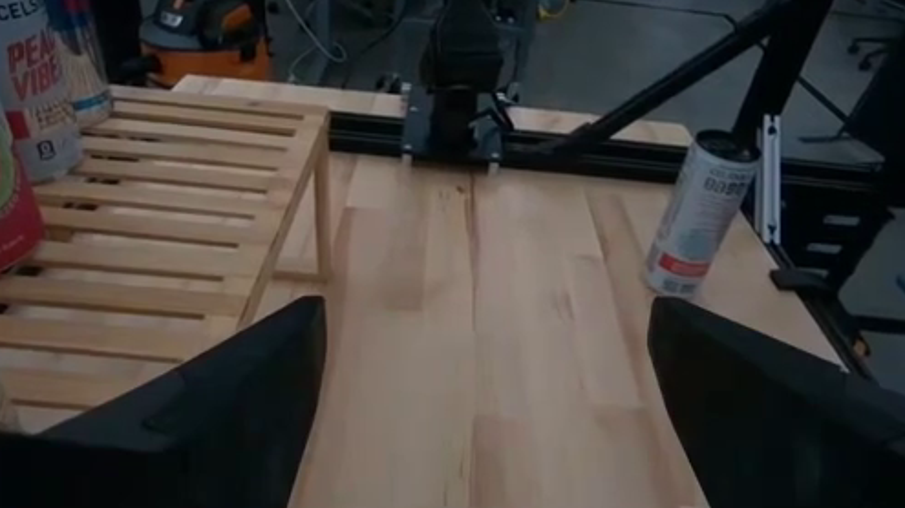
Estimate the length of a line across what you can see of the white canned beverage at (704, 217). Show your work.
Physical size ~ 5.1 cm
Endpoints: (672, 202), (727, 228)
Size in pixels = sqrt((727 - 672)**2 + (228 - 202)**2) = 61 px
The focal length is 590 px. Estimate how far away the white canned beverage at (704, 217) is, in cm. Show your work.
Depth = focal length * physical size / size in pixels = 590 * 5.1 / 61 = 49.3 cm
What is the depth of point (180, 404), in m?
0.06
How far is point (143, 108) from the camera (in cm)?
42.5
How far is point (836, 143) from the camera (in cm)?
306.3
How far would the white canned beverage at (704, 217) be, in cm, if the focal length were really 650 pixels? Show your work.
Depth = focal length * physical size / size in pixels = 650 * 5.1 / 61 = 54.3 cm
